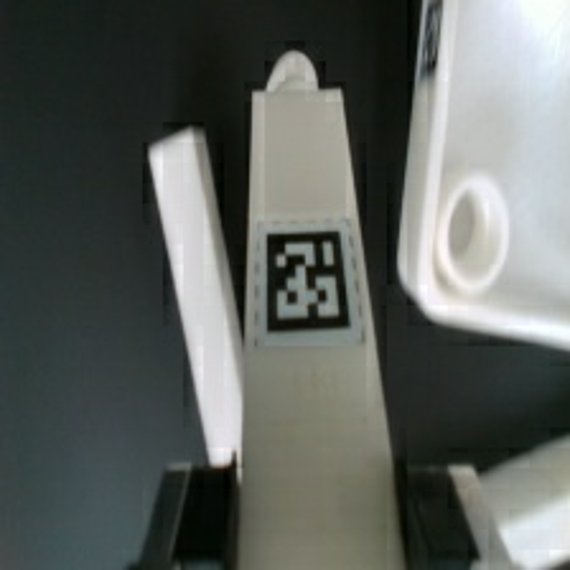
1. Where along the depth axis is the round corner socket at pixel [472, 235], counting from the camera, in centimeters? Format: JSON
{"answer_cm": 21}
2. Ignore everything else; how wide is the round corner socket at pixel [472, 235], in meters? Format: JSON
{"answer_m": 0.03}
